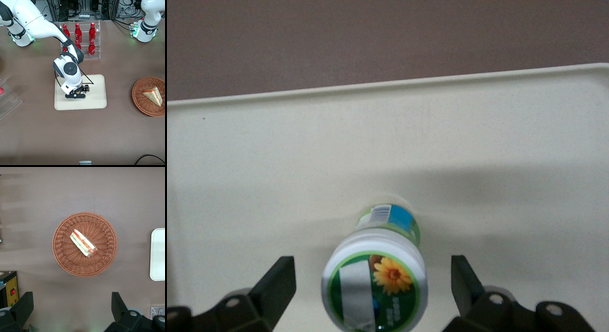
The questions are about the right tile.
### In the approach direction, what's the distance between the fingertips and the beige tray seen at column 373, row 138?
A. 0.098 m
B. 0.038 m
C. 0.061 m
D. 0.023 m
C. 0.061 m

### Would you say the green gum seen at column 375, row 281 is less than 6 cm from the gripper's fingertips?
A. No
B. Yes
B. Yes

